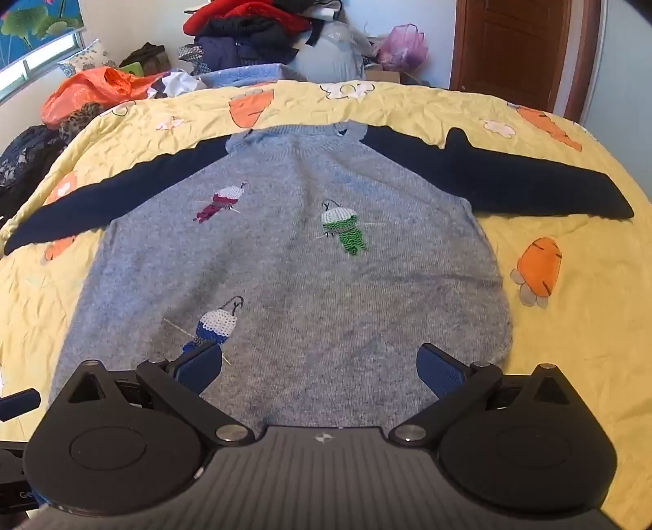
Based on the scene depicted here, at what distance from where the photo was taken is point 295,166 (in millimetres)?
337

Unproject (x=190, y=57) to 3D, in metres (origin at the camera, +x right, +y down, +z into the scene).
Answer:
(-0.702, -1.140, 1.201)

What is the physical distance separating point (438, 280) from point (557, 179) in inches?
10.23

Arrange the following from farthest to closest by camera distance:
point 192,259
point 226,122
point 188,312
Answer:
point 226,122
point 192,259
point 188,312

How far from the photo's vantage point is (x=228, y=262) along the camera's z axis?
256 millimetres

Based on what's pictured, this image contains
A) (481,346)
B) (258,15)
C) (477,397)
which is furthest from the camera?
(258,15)

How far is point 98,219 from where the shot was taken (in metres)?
0.32

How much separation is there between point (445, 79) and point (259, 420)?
236.7 centimetres

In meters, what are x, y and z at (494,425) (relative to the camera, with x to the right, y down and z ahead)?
(0.038, 0.034, 0.053)

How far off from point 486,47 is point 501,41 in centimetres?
13.9

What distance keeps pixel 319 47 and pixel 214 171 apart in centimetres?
149.4

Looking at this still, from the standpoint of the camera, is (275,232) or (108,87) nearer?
(275,232)

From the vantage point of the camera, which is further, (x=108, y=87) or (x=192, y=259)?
(x=108, y=87)

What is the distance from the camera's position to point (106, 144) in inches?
18.38

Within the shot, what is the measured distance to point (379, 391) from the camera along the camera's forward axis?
0.591 feet

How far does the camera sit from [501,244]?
0.25 meters

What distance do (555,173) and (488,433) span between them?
41.4 centimetres

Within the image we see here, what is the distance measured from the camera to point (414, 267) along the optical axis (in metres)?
0.24

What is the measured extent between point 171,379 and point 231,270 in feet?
0.59

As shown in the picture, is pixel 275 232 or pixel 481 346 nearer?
pixel 481 346

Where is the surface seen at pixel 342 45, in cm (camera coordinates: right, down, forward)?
(11.0, -125.9, 134.0)

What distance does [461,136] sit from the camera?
1.050 feet

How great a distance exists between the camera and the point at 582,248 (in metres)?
0.24
